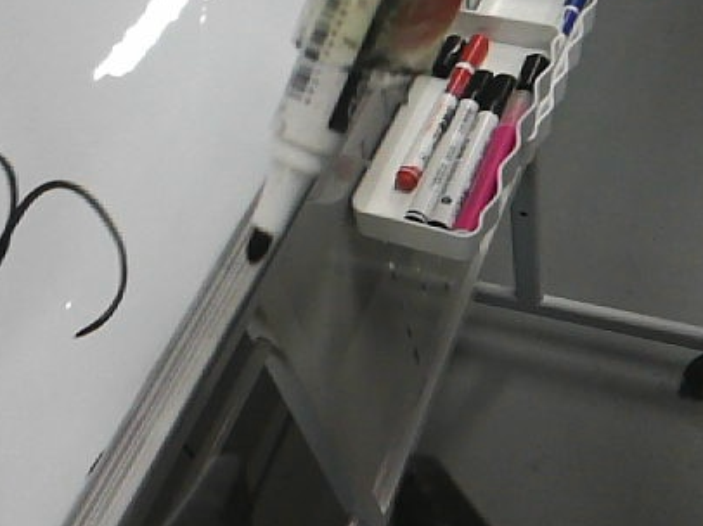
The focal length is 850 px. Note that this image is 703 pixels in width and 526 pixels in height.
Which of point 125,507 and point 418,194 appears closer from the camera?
point 125,507

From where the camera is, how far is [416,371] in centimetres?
75.0

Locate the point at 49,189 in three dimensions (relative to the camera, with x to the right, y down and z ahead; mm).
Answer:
(-109, -27, 306)

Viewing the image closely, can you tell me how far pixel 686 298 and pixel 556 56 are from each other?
0.76 m

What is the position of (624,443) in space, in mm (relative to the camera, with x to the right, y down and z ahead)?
(361, 240, 1148)

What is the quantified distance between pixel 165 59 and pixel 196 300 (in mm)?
100

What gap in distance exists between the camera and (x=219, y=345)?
33.0 cm

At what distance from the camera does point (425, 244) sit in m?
0.53

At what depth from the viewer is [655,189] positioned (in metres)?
1.39

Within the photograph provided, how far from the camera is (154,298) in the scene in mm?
323

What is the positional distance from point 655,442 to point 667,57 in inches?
29.42

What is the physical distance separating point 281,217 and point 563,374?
1109mm

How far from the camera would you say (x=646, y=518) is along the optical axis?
1083 millimetres

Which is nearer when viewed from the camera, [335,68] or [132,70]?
[335,68]

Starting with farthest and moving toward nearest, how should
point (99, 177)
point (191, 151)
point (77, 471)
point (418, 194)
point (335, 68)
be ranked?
1. point (418, 194)
2. point (191, 151)
3. point (99, 177)
4. point (77, 471)
5. point (335, 68)

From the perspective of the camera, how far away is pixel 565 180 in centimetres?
142.7

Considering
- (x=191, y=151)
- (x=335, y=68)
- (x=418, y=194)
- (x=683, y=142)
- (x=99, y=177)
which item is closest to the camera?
(x=335, y=68)

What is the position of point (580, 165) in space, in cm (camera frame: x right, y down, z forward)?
(38.1, -16.2, 144.0)

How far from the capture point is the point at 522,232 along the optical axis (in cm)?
107.5

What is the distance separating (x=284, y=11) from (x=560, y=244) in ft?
3.36

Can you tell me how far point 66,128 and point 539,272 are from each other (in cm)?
90.4

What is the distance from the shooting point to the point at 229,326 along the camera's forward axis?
334 mm
